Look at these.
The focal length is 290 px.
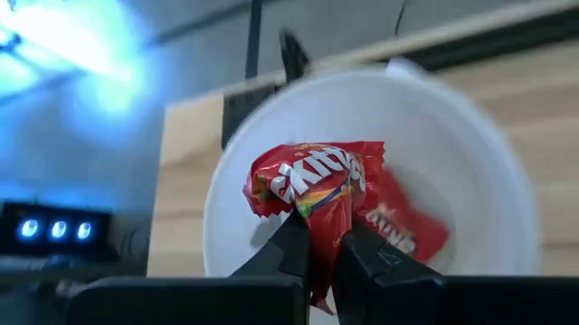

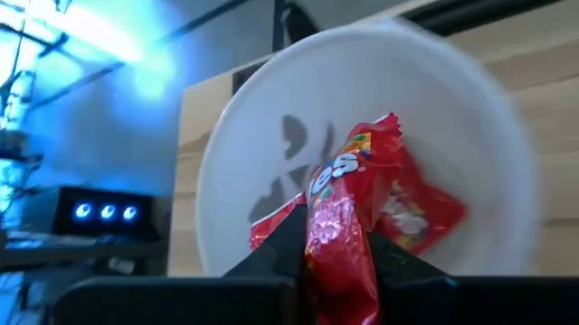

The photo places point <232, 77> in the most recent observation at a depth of 321 millimeters.
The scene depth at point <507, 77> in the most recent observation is 188 millimeters.
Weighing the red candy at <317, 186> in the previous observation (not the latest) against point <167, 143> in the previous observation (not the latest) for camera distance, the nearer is the red candy at <317, 186> in the previous observation (not the latest).
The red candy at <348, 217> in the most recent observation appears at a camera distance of 73 millimeters.
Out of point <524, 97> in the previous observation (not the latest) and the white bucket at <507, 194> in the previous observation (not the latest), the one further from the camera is point <524, 97> in the previous observation (not the latest).
